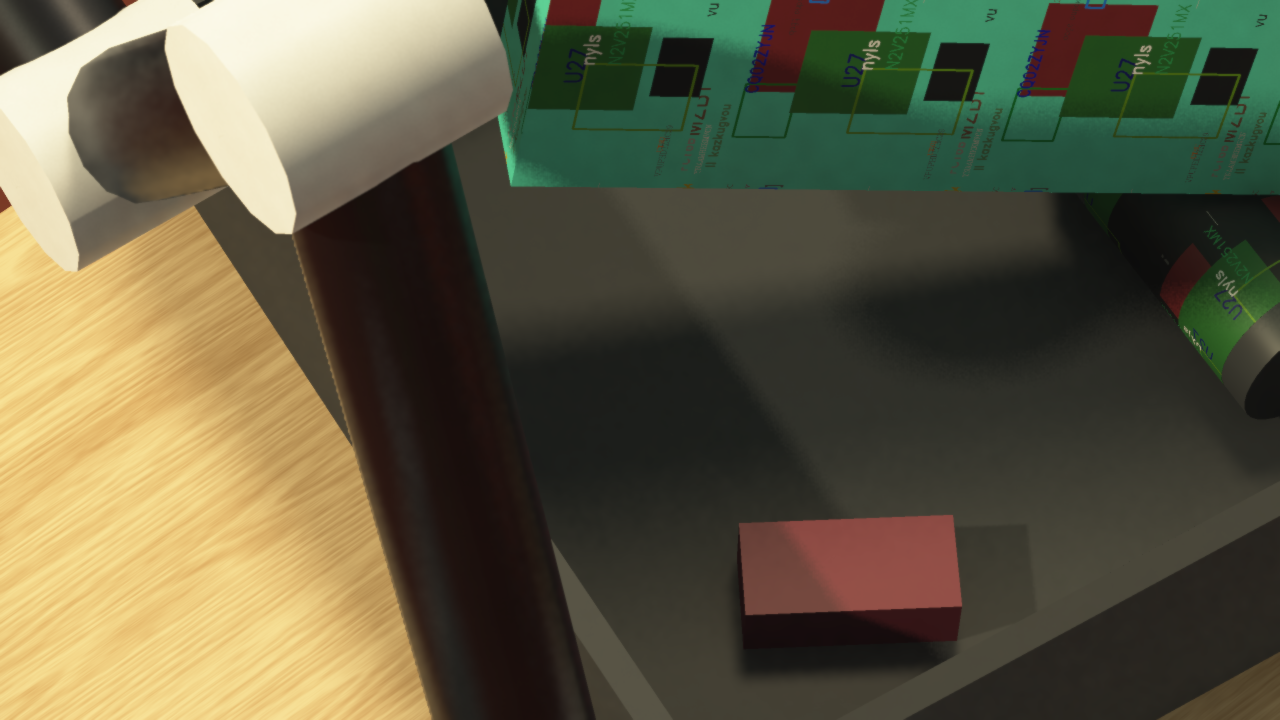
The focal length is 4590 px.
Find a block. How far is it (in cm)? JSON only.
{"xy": [848, 582], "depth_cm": 169.8}
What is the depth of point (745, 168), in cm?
168.5
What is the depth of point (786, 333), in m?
1.787
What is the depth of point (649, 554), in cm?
173.5
